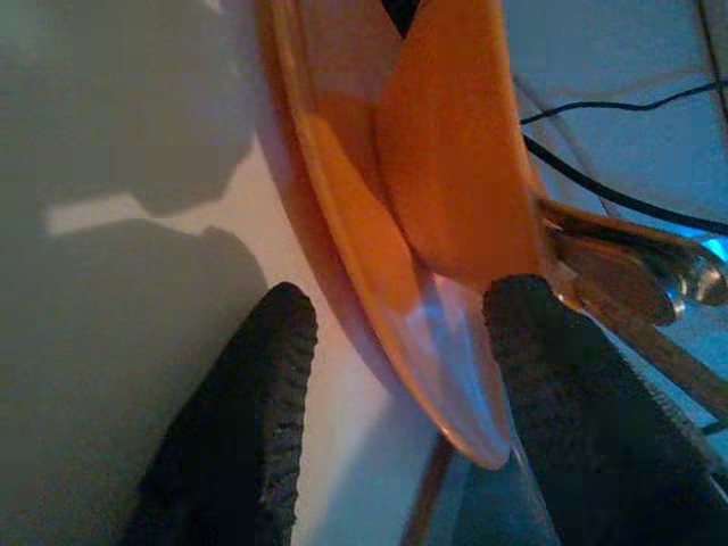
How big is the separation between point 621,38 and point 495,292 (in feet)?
1.137

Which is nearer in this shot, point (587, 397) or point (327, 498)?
point (587, 397)

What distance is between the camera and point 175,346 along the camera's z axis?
0.079 meters

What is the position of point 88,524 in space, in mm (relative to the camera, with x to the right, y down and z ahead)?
(-39, 34, 62)

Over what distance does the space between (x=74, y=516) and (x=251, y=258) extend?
2.21 inches

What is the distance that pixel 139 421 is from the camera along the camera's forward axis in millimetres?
70

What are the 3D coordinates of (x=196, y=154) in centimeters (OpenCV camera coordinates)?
(-3.5, -2.4, 9.2)

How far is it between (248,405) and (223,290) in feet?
0.106

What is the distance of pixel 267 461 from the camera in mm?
63

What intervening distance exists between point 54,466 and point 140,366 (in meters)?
0.017

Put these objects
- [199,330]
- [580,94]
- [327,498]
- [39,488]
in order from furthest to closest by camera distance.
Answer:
1. [580,94]
2. [327,498]
3. [199,330]
4. [39,488]

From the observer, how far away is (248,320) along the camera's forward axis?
0.290ft

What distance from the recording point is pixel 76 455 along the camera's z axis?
0.208 ft

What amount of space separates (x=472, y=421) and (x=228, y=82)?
0.146 meters

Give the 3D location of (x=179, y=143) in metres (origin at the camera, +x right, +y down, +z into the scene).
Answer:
(-0.037, -0.026, 0.089)

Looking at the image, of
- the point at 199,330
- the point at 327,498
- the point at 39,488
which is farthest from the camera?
the point at 327,498

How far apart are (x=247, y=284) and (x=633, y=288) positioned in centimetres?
9.2

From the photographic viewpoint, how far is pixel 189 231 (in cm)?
8.7

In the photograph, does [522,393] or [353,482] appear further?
[353,482]

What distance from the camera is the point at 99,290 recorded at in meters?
0.071

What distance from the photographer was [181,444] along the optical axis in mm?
64

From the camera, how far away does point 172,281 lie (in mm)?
82

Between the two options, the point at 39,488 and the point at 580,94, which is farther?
the point at 580,94
